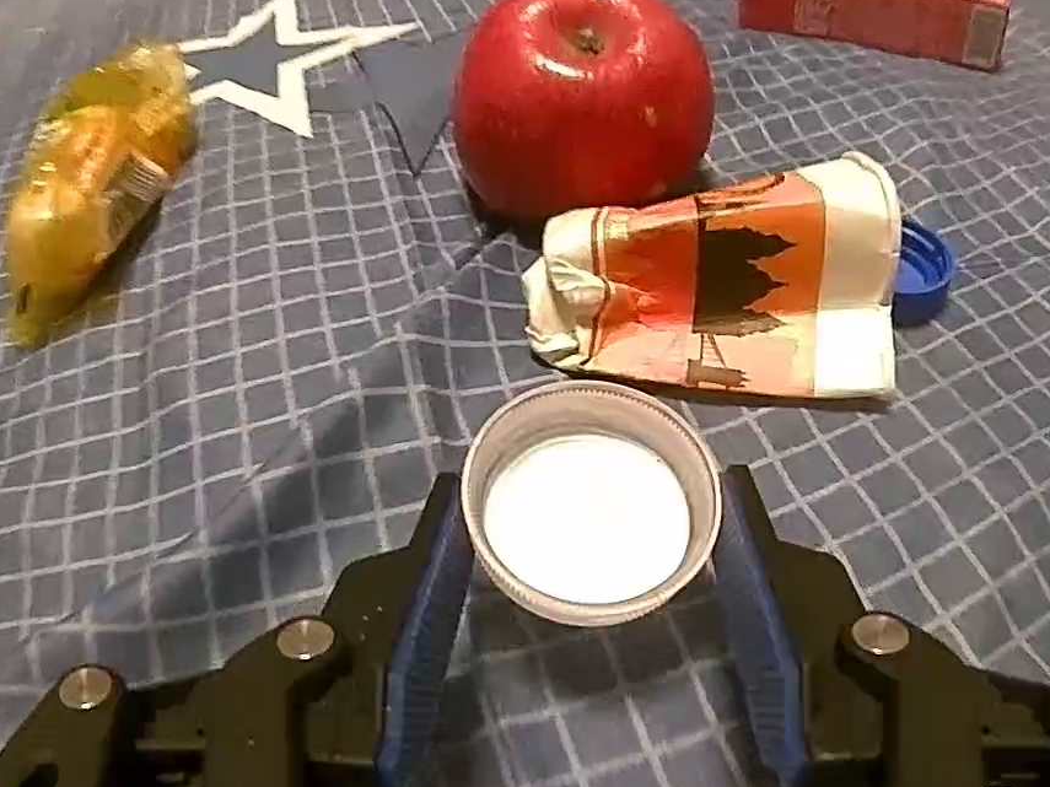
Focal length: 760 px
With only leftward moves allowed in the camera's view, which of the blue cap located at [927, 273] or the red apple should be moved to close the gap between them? the blue cap
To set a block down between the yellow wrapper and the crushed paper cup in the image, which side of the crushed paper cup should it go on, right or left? left
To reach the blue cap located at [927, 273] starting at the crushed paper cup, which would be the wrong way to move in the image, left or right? left
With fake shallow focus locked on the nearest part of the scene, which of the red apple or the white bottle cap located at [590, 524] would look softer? the red apple
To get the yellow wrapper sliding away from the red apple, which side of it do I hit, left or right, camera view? right
